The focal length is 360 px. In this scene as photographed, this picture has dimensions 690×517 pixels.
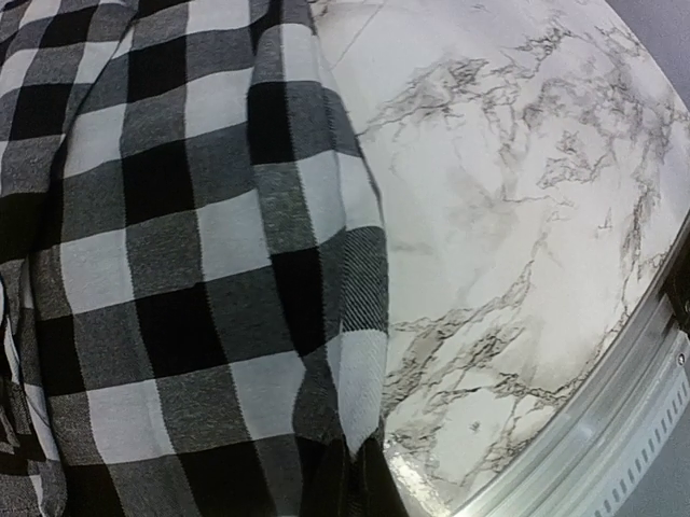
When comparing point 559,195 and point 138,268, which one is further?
point 559,195

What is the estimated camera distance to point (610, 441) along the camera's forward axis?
19.3cm

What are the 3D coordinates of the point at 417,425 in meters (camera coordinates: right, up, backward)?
(0.034, -0.082, -0.173)

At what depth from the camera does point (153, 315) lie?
0.15 metres

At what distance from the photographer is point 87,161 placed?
0.520 feet

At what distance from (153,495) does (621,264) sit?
32.5cm

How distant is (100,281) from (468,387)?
0.20 metres

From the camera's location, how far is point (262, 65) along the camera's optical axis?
175mm

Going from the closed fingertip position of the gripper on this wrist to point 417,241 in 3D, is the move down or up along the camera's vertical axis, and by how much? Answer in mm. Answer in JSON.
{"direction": "up", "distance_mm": 66}

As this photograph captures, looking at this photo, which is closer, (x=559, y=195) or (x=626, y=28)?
(x=559, y=195)

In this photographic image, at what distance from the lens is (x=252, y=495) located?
0.14 meters

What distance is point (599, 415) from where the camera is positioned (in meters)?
0.20

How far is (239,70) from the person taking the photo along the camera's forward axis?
0.579ft

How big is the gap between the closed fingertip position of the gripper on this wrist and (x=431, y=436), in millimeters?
96

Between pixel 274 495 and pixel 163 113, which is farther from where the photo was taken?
pixel 163 113

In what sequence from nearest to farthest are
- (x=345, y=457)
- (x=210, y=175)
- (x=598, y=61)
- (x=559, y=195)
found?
(x=345, y=457)
(x=210, y=175)
(x=559, y=195)
(x=598, y=61)

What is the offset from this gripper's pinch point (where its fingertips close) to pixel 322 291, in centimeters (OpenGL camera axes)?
(-1.4, 4.2, -6.5)

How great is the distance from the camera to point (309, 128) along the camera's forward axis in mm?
165

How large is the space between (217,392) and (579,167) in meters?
0.27

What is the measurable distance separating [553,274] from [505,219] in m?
0.05

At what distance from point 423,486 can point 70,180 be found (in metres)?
0.25

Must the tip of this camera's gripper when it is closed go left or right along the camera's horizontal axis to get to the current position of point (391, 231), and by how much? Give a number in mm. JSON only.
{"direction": "right", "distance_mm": 20}

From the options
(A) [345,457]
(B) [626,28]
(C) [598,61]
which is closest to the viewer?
(A) [345,457]

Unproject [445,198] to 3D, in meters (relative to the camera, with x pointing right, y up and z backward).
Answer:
(0.052, 0.037, -0.196)

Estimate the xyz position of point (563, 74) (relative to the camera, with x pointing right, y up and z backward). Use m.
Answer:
(0.176, 0.159, -0.239)

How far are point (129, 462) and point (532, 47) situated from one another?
1.279ft

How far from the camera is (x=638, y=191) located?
0.768 ft
